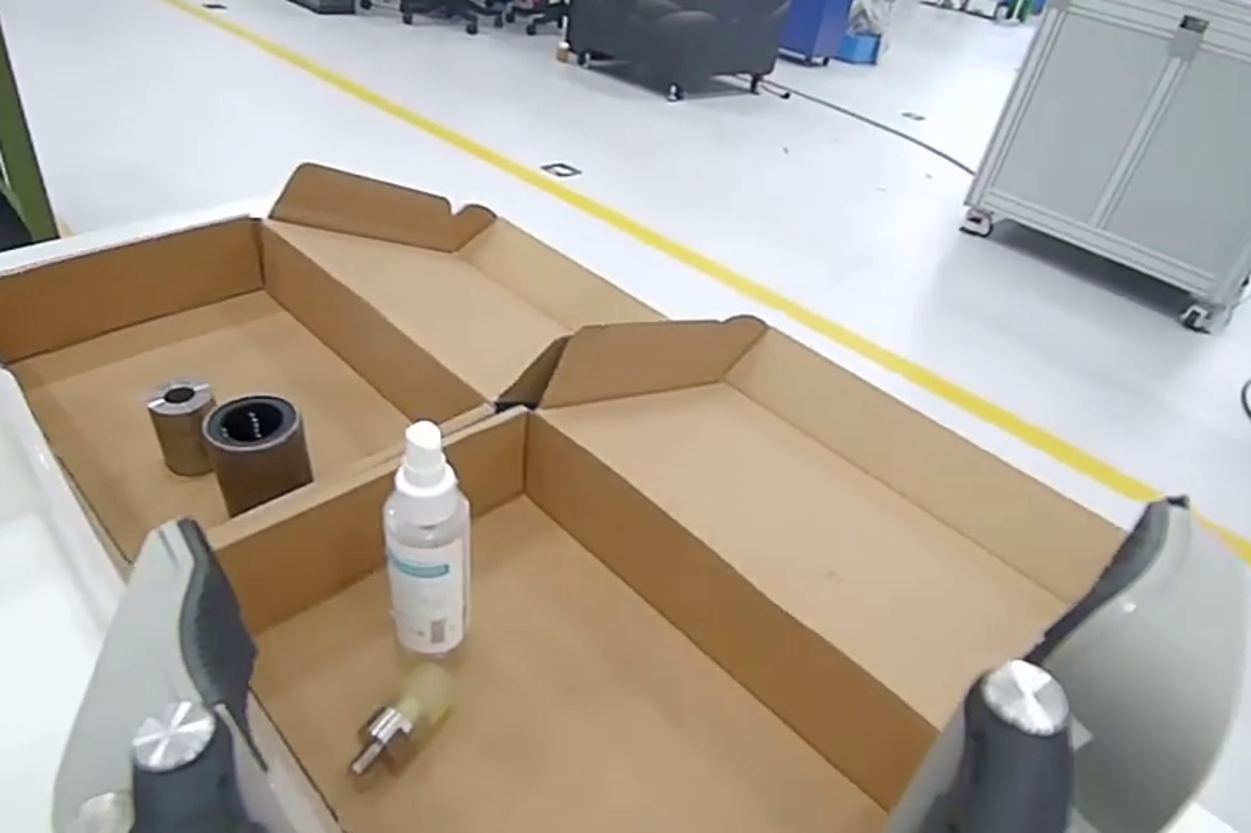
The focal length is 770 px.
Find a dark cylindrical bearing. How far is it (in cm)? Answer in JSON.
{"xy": [255, 433], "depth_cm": 44.0}
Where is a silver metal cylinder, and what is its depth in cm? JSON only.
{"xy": [178, 410], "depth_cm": 45.2}
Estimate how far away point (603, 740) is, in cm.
38.1
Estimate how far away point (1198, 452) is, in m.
1.772
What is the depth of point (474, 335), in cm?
56.7
